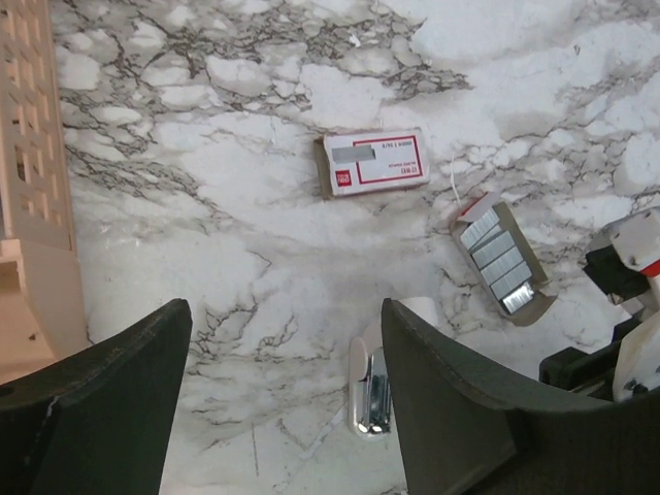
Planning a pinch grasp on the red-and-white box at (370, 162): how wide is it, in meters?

~0.036 m

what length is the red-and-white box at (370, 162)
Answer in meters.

~0.070 m

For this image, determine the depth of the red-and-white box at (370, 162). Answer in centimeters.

~27.7 cm

